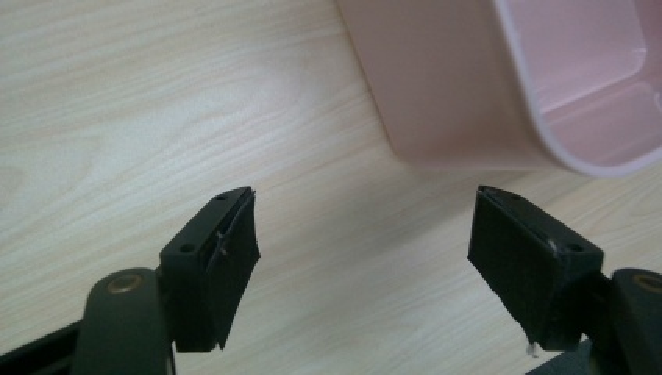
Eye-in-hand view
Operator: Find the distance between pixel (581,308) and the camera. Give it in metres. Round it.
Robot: 0.07 metres
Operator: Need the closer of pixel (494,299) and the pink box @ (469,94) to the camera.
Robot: The pink box @ (469,94)
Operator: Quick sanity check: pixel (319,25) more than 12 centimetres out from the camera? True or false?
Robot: True
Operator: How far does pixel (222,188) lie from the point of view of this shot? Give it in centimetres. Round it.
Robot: 20 centimetres
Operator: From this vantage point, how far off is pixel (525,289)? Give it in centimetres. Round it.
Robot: 8 centimetres
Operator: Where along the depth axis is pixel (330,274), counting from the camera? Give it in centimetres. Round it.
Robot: 21 centimetres
